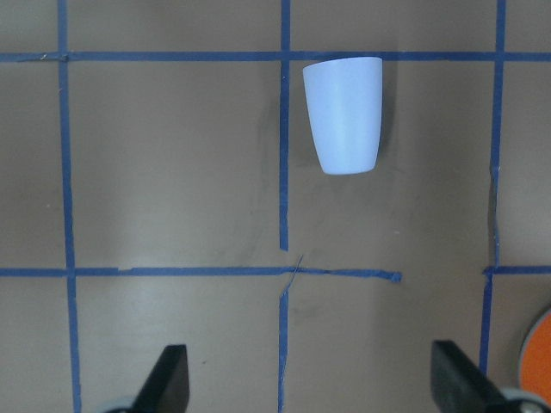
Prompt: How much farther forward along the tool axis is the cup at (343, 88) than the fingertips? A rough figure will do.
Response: 23cm

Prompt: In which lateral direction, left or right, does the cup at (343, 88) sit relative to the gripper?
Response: right

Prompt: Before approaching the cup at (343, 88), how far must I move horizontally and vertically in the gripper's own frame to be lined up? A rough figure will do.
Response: 5cm to the right, 15cm up

